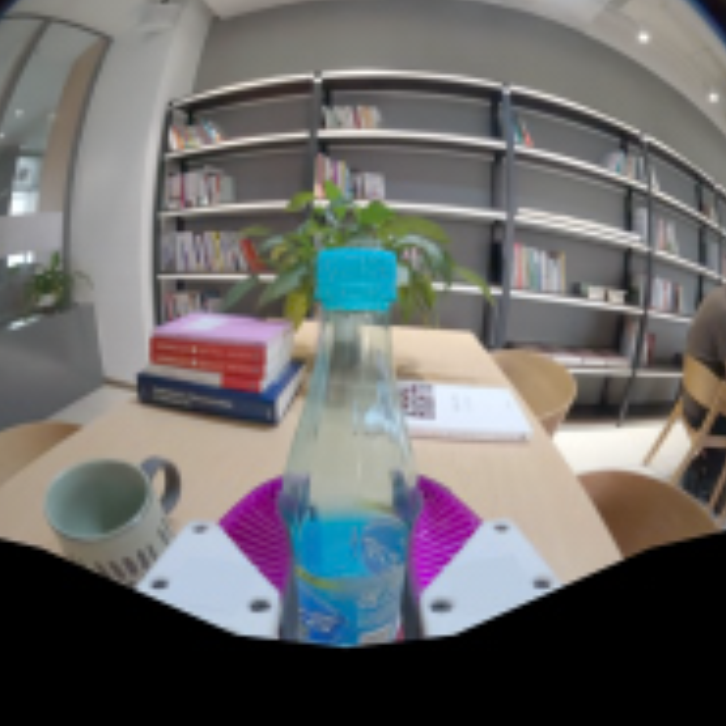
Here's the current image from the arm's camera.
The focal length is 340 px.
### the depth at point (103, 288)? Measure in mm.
~1890 mm.

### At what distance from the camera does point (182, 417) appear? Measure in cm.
~46.2 cm.

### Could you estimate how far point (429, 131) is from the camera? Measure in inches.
~68.0 in.

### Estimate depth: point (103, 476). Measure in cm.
~20.1 cm.

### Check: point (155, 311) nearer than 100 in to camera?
Yes.

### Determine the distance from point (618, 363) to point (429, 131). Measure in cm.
~192.7 cm.

